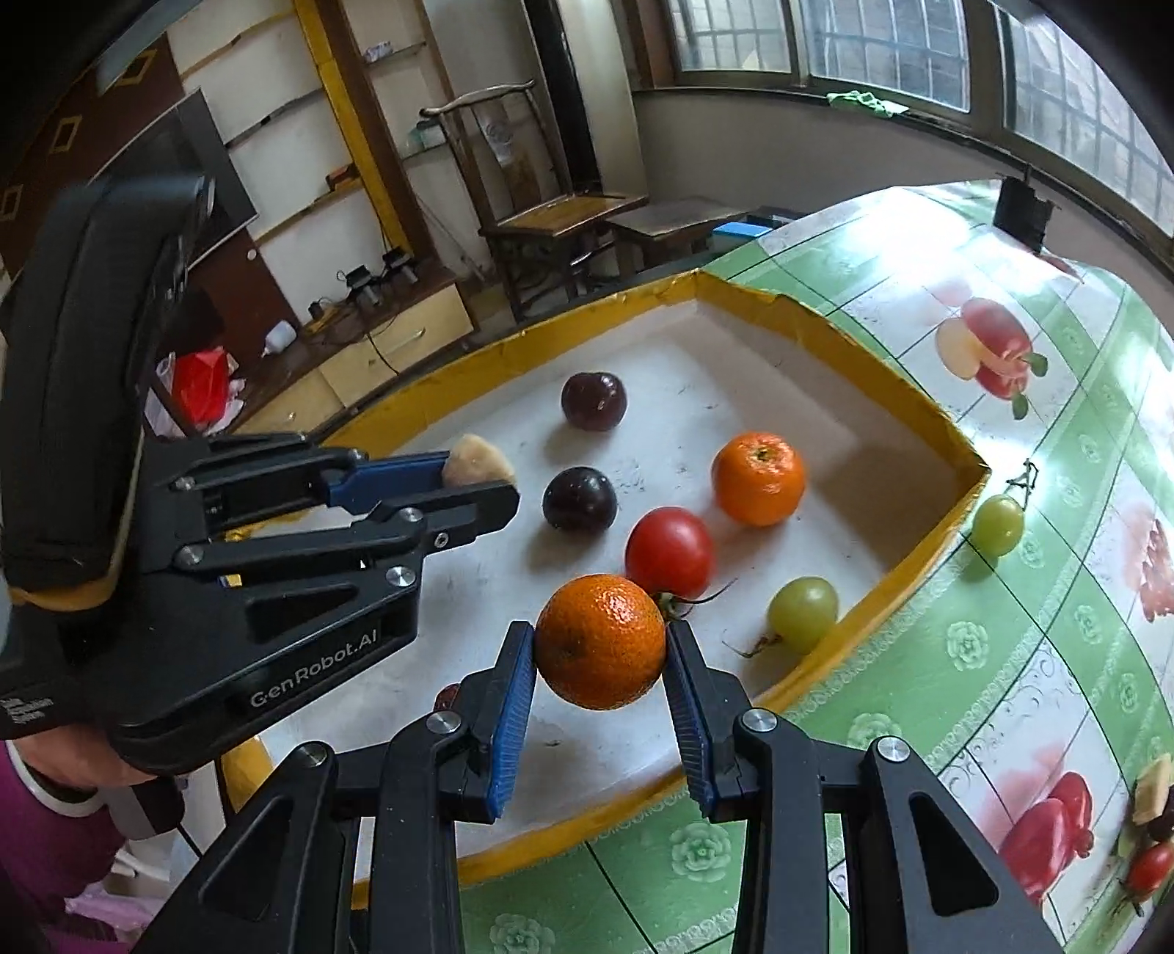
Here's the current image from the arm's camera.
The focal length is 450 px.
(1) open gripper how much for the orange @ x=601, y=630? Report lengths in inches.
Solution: 1.3 in
